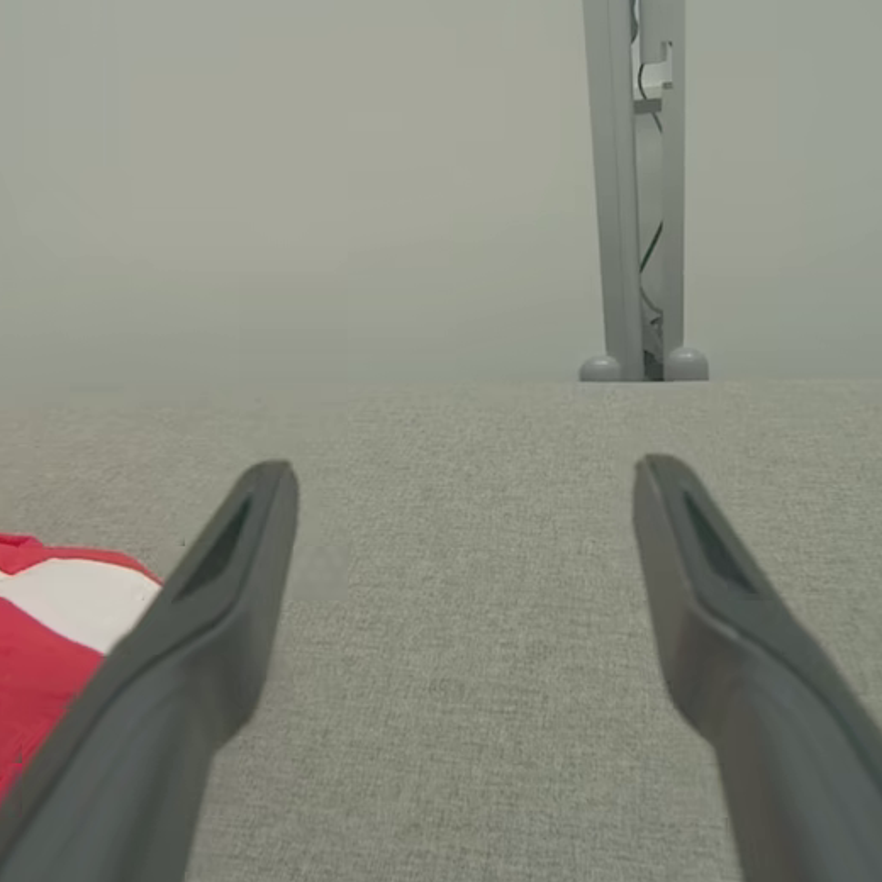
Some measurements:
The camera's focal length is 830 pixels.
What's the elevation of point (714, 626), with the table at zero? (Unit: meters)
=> 0.147 m
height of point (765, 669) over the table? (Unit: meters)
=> 0.147 m
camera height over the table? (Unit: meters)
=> 0.204 m
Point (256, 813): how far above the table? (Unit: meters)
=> 0.000 m
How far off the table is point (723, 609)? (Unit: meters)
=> 0.148 m
